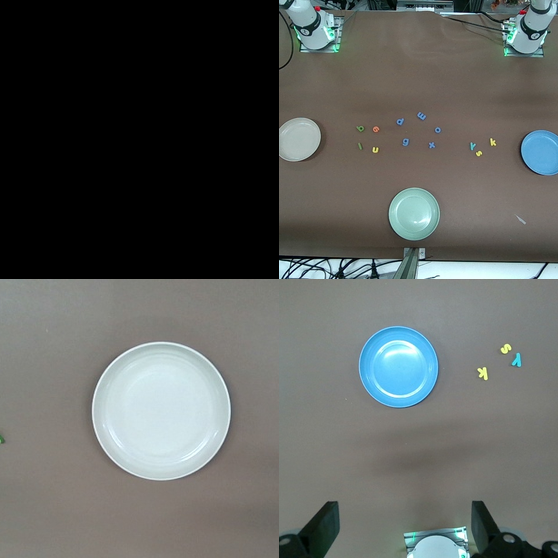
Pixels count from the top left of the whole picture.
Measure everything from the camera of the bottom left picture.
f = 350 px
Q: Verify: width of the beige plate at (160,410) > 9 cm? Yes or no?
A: yes
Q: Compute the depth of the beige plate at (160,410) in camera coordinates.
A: approximately 520 mm
